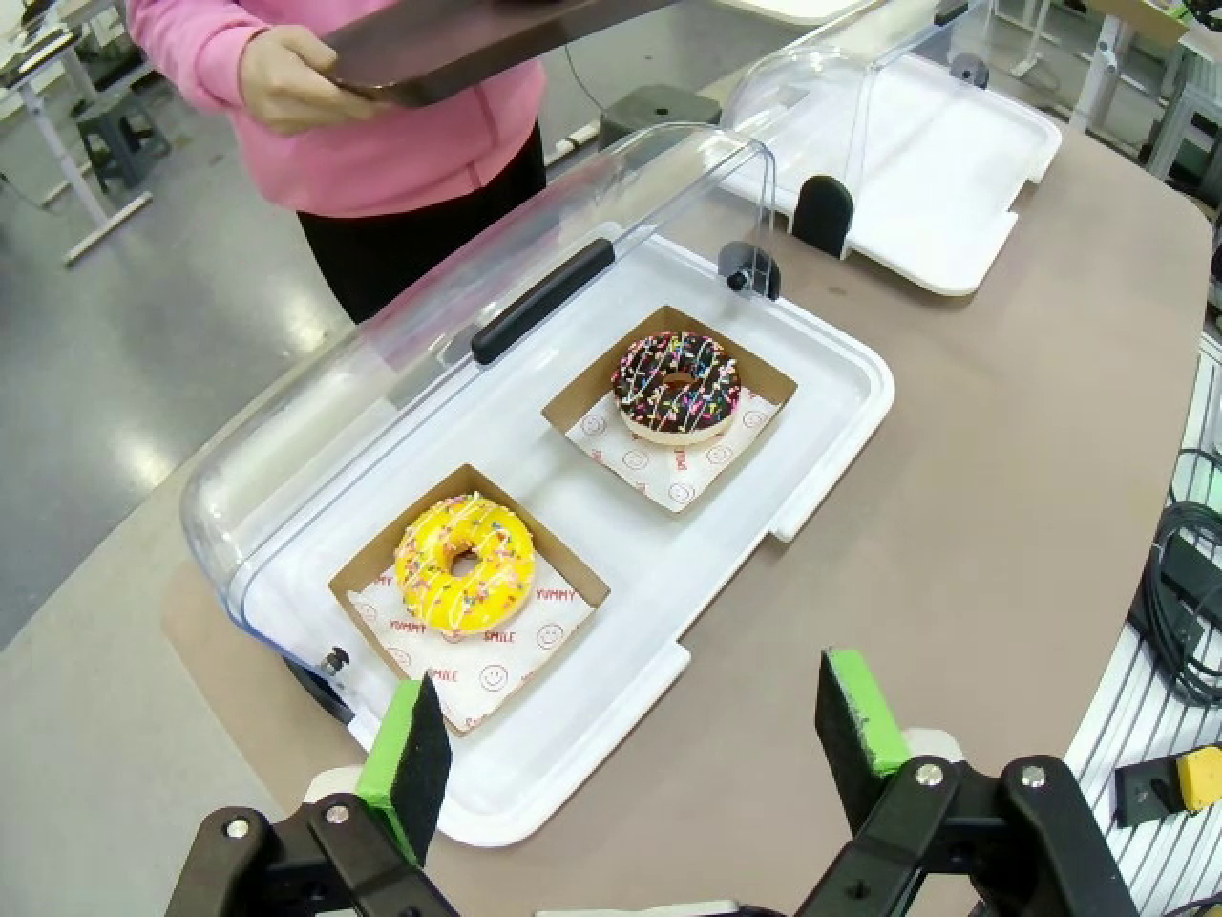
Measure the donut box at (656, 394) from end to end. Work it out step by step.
Real size ~ 13.3 cm
Edge pixels: (602, 356), (747, 458)
Size in the image = sqrt((747 - 602)**2 + (458 - 356)**2) = 177 px
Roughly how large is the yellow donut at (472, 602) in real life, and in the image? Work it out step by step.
Real size ~ 9.0 cm
Edge pixels: (404, 595), (527, 534)
Size in the image = sqrt((527 - 404)**2 + (595 - 534)**2) = 137 px
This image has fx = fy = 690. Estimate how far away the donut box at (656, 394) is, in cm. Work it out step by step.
Depth = focal length * real size / size in the image = 690 * 13.3 / 177 = 51.8 cm
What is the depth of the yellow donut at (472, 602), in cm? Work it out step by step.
Depth = focal length * real size / size in the image = 690 * 9.0 / 137 = 45.3 cm
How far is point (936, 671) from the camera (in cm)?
41.4
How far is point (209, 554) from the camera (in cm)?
29.8
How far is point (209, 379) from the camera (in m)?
1.676
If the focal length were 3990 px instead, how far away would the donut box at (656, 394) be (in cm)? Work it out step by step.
Depth = focal length * real size / size in the image = 3990 * 13.3 / 177 = 299.8 cm
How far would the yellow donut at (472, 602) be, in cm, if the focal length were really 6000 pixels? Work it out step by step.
Depth = focal length * real size / size in the image = 6000 * 9.0 / 137 = 394.2 cm
